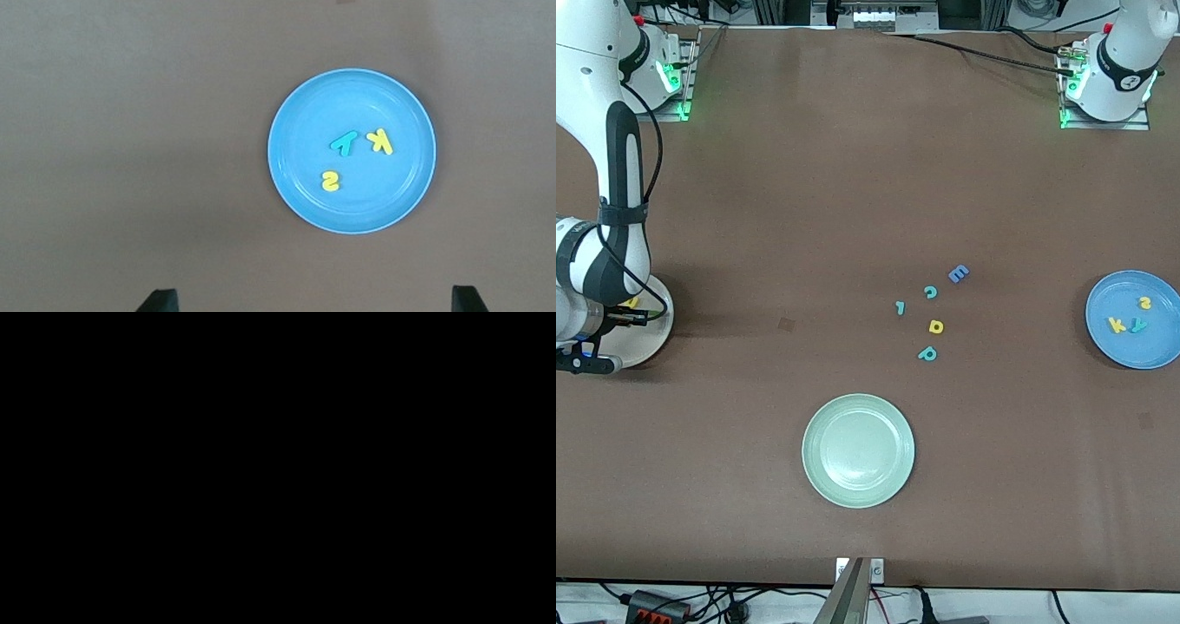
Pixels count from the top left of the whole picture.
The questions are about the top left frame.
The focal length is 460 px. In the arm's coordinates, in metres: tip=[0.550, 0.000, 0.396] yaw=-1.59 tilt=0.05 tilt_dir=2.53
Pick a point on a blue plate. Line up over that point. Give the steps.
Blue plate: pixel (354, 151)
Spot straight below the gripper: (347, 131)
Error right in the image ≈ 0.007 m
Error up in the image ≈ -0.025 m
Image right, in the arm's axes = (cos(yaw), sin(yaw)) = (cos(-1.59), sin(-1.59)) = (-0.019, -1.000)
Image up, in the arm's axes = (-sin(yaw), cos(yaw)) = (1.000, -0.019)
Move = error right * image right + error up * image up = 0.007 * (-0.019, -1.000) + (-0.025) * (1.000, -0.019) = (-0.025, -0.007) m
New position = tip + move = (0.550, 0.000) + (-0.025, -0.007) = (0.525, -0.007) m
Distance to move = sqrt((-0.025)^2 + (-0.007)^2) = 0.026 m
Lined up before moving (within 0.02 m)? 0.026 >= 0.02, so no
